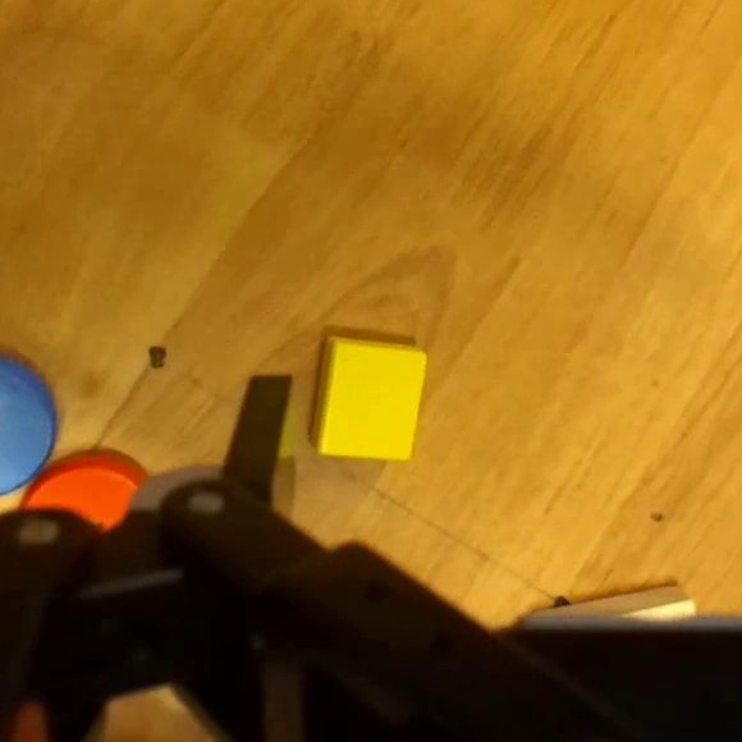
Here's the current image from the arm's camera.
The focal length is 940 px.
| the yellow square aperture needed | 29 millimeters |
| est. distance the wooden board at (76, 91) to the yellow square at (371, 369) | 109 millimeters |
